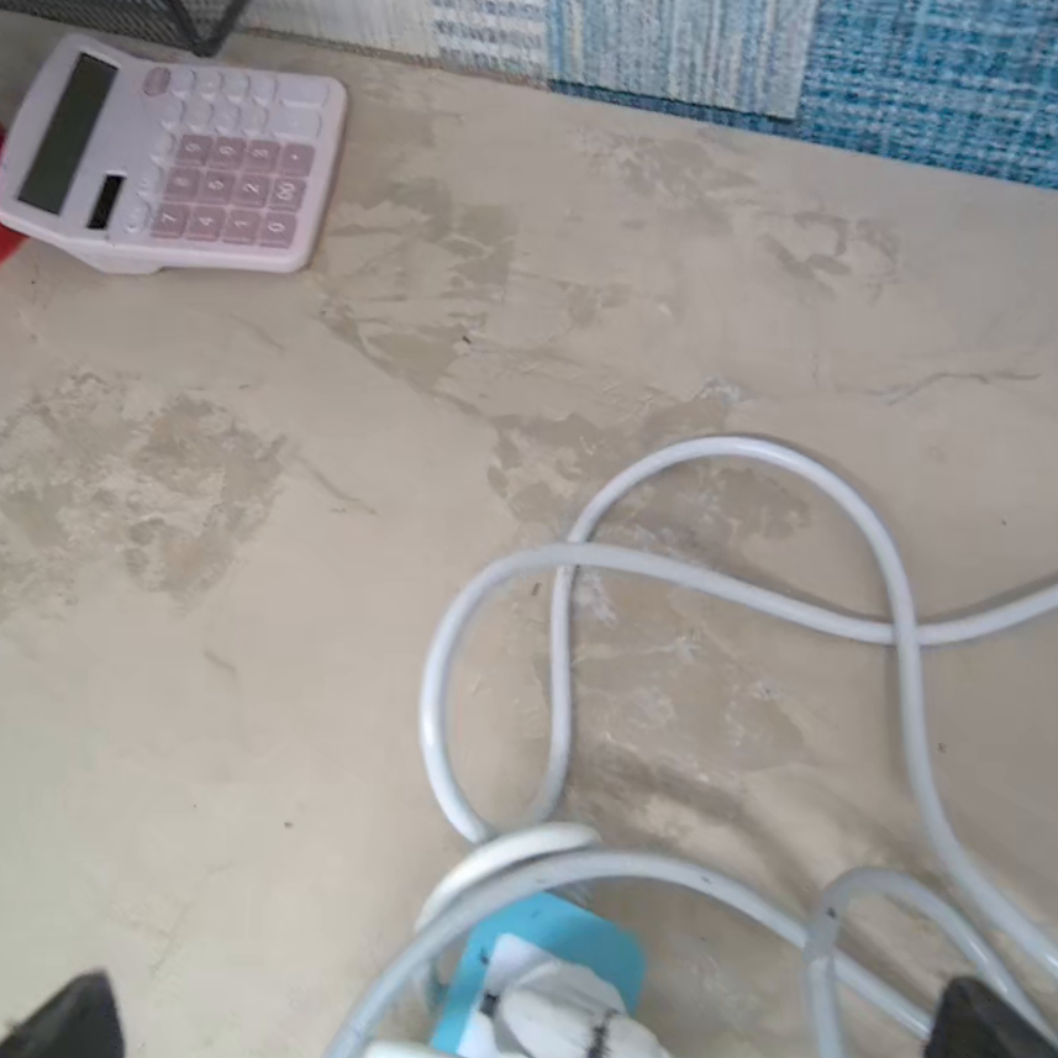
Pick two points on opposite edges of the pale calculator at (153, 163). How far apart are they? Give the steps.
Real size ~ 15.3 cm
Endpoints: (7, 137), (328, 194)
Size in pixels = sqrt((328 - 7)**2 + (194 - 137)**2) = 326 px
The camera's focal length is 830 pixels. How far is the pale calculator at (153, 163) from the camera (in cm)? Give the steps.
Distance from the camera = focal length * real size / size in pixels = 830 * 15.3 / 326 = 39.0 cm
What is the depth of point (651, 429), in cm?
34.6
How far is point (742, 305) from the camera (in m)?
0.366
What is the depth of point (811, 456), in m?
0.333
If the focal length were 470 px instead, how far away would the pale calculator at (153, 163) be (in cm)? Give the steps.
Distance from the camera = focal length * real size / size in pixels = 470 * 15.3 / 326 = 22.1 cm
